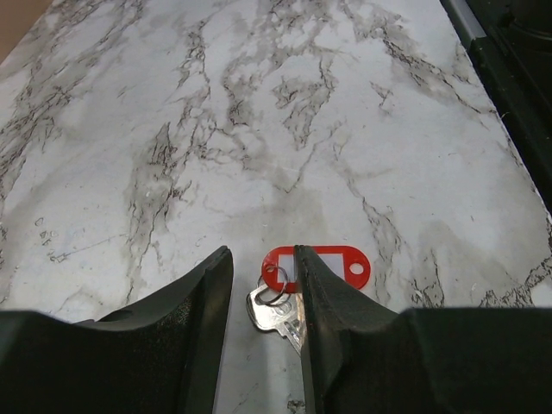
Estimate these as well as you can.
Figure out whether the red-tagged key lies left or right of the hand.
right

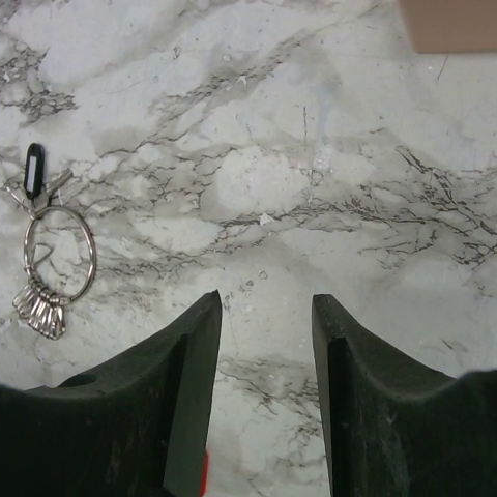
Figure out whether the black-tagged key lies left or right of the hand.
left

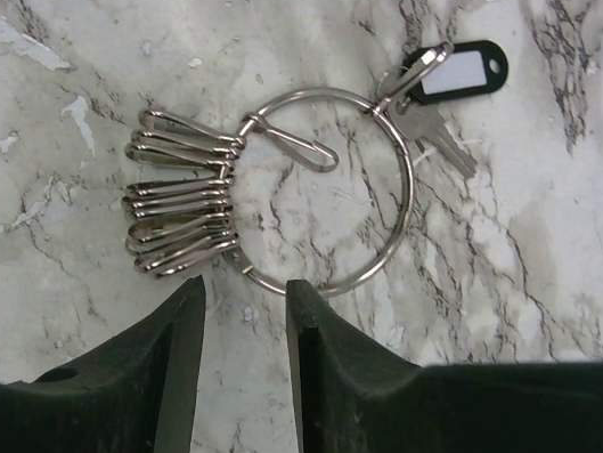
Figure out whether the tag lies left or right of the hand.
right

